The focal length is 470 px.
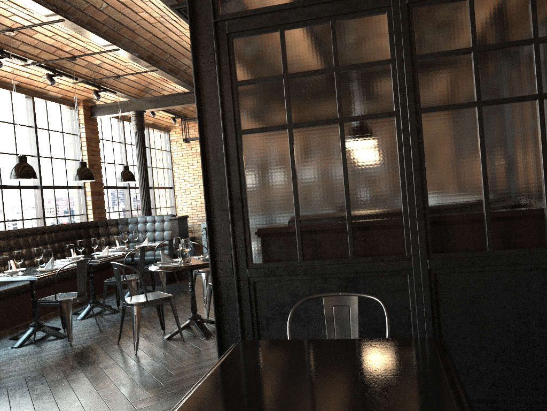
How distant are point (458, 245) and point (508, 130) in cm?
69

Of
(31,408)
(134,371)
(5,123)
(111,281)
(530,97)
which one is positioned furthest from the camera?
(5,123)

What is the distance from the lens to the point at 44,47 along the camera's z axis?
21.0 feet

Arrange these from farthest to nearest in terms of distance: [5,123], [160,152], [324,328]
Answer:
[160,152], [5,123], [324,328]

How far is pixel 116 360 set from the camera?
427 cm

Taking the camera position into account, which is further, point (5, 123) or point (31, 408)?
point (5, 123)

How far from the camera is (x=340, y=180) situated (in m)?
2.83

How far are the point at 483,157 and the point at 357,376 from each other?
5.46ft

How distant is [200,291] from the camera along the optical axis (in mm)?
7283

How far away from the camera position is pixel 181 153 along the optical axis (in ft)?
43.8

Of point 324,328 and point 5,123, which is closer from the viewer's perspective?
point 324,328

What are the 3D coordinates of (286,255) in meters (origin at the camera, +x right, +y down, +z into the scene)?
(0.08, 0.30, 2.92)

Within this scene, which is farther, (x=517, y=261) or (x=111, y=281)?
(x=111, y=281)

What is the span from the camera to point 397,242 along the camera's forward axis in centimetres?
277

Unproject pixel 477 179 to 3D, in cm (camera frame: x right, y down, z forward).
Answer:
(115, -15, 266)

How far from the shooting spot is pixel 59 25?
5.73 metres

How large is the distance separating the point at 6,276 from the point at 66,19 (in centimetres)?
284

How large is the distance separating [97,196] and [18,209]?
1.93 metres

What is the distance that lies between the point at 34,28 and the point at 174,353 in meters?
4.38

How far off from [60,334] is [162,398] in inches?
98.1

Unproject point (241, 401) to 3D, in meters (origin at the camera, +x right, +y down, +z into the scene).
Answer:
(-0.09, 0.57, 1.38)

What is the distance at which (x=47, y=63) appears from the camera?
672 cm

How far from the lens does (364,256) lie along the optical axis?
2.82m
